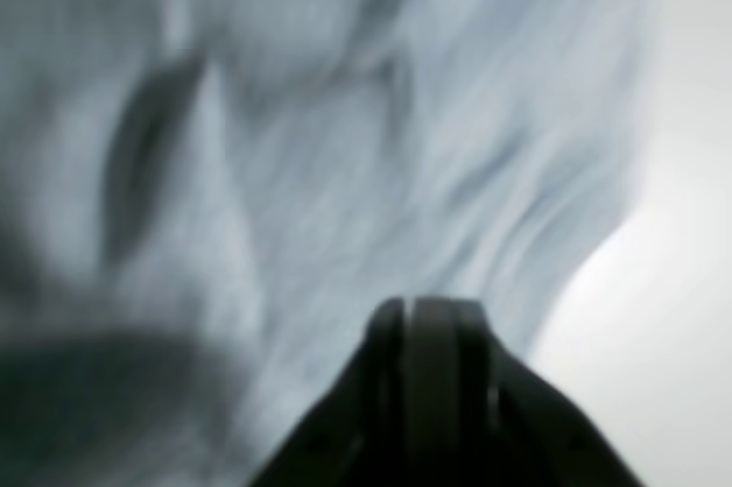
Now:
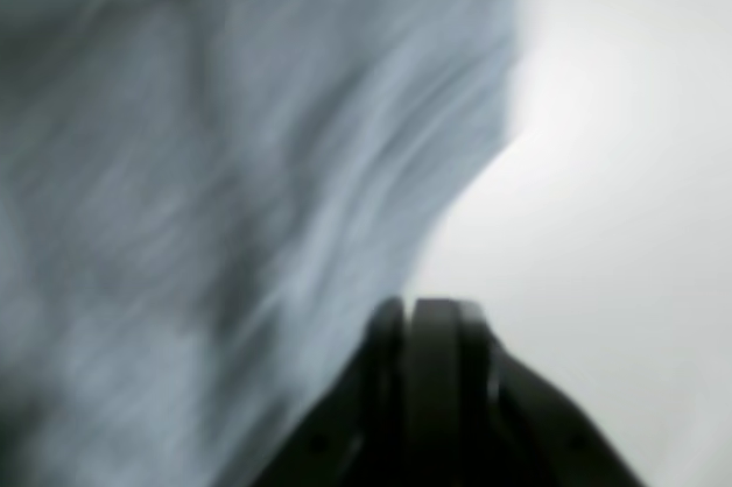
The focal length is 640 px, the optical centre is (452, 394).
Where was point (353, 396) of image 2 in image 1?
on the gripper
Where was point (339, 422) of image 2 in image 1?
on the gripper
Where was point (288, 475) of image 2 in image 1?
on the gripper
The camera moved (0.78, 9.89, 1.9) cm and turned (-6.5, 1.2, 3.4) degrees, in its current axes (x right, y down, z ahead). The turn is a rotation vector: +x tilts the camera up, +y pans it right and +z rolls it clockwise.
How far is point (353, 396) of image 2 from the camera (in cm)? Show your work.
In image 1: it moves with the camera, so can't triangulate
Depth by eye ~ 9.5 cm
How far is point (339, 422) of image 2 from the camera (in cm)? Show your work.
In image 1: it moves with the camera, so can't triangulate
Depth by eye ~ 8.9 cm
